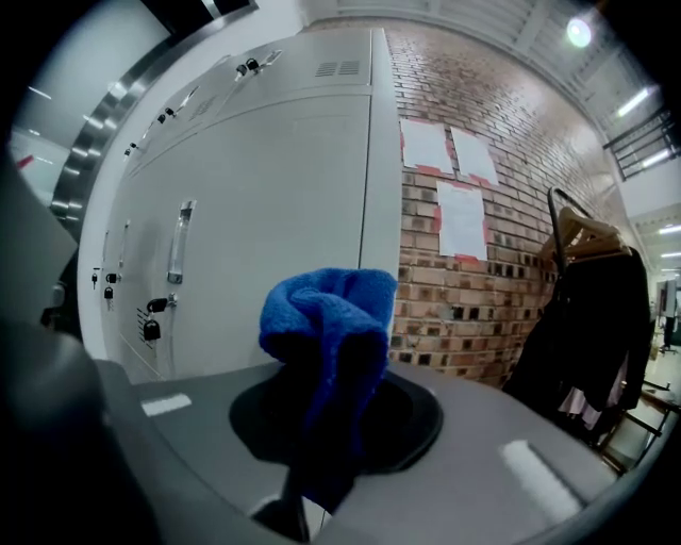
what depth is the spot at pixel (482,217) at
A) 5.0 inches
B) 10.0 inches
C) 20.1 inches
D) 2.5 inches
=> C) 20.1 inches
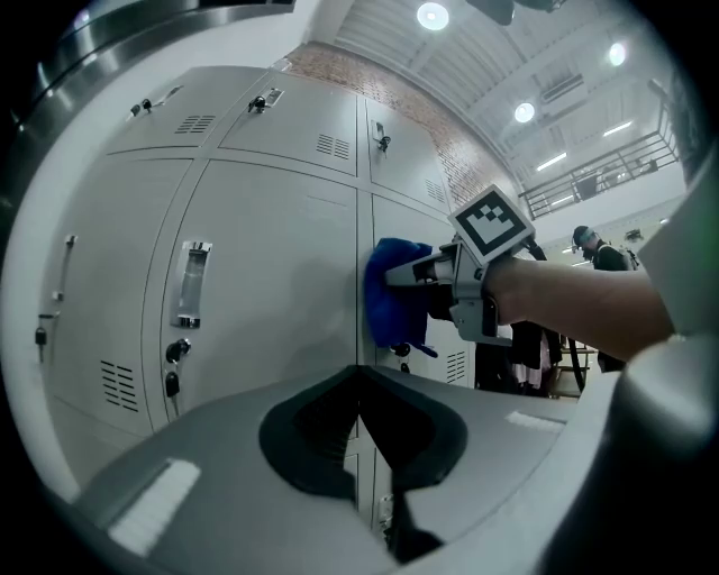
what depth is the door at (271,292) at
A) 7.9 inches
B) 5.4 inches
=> A) 7.9 inches
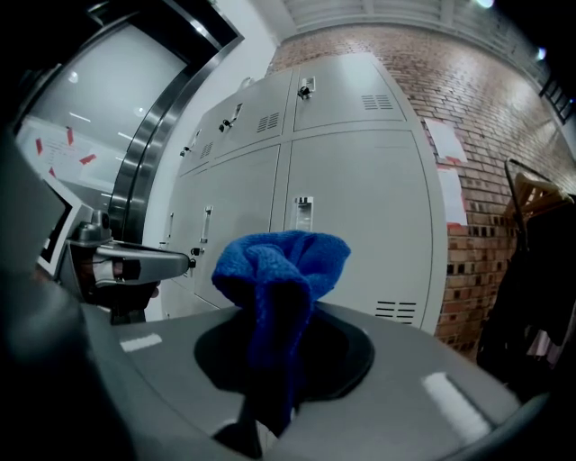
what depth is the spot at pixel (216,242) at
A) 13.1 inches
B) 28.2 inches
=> A) 13.1 inches
